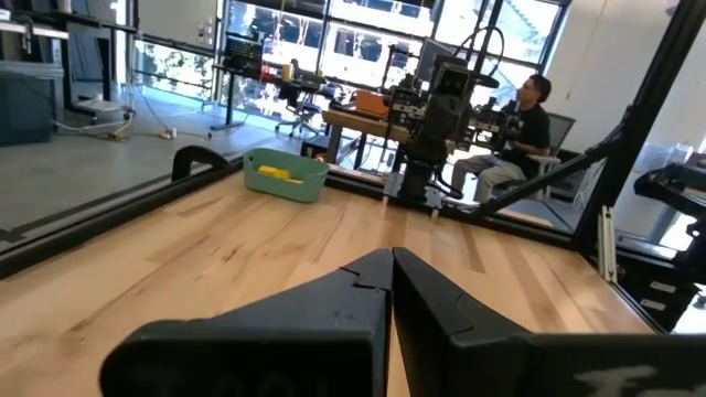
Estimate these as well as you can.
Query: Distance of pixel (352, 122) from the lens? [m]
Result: About 2.015 m.
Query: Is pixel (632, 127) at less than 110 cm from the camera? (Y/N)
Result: Y.
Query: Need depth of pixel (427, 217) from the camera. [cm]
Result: About 73.3 cm.
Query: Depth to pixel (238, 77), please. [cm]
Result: About 448.2 cm.
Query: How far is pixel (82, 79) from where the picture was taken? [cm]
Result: About 371.7 cm.
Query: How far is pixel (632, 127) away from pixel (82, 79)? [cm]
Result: About 471.7 cm.
